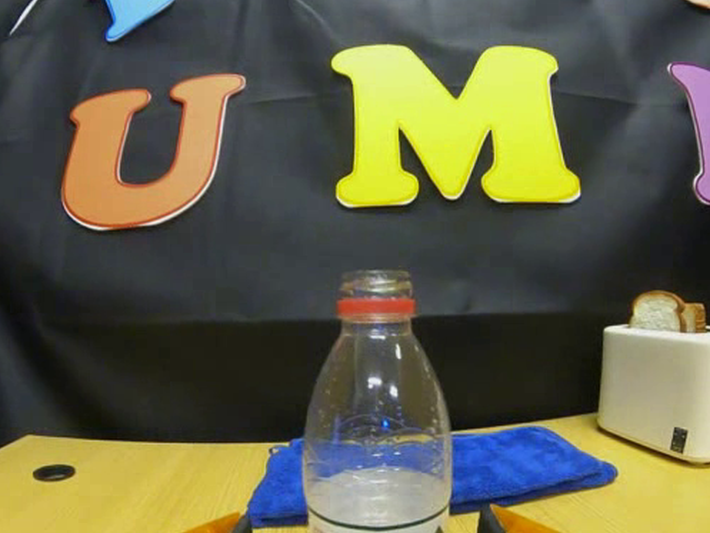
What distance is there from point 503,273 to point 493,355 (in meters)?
0.117

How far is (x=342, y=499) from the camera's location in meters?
0.130

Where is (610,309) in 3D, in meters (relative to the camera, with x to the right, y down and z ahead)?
(0.346, 0.056, 0.541)

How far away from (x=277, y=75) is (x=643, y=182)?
0.550 m

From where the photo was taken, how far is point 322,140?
58.4 centimetres

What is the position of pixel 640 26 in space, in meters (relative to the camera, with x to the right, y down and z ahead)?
(0.450, -0.474, 0.533)

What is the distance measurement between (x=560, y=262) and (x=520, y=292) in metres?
0.074

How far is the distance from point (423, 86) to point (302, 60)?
0.183 m

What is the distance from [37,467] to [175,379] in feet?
0.730

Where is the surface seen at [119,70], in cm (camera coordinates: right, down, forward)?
(-38.9, -38.6, 61.8)

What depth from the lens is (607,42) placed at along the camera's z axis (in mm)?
559

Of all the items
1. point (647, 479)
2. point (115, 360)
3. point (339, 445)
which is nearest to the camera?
point (339, 445)

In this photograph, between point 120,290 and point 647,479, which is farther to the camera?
point 120,290

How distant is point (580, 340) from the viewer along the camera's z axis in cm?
54.0

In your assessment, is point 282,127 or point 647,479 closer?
point 647,479

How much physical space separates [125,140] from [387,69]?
391 millimetres

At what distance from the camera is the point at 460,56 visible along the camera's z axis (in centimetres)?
59.5

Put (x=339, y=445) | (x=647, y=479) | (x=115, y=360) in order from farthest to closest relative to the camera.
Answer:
(x=115, y=360) > (x=647, y=479) > (x=339, y=445)

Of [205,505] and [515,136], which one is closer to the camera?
[205,505]

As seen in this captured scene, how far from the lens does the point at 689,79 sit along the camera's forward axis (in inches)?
20.67

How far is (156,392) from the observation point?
0.527 metres

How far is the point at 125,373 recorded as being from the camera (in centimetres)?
52.7

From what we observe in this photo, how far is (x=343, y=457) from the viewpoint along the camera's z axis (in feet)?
0.438
